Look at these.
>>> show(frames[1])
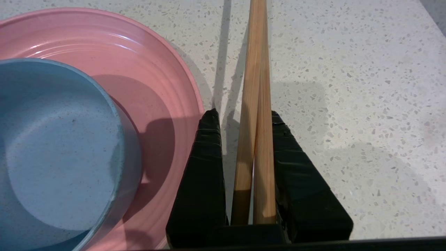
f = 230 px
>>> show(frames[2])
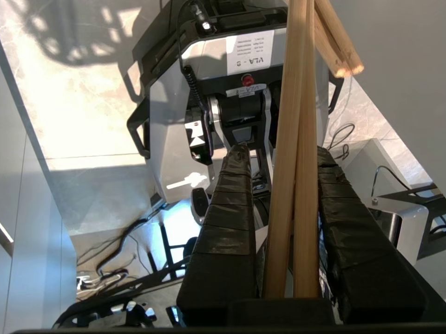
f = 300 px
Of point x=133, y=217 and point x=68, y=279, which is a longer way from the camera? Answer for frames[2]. point x=133, y=217
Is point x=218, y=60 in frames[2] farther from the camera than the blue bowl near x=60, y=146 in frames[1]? yes
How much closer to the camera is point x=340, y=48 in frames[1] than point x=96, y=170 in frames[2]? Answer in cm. 100.6 centimetres
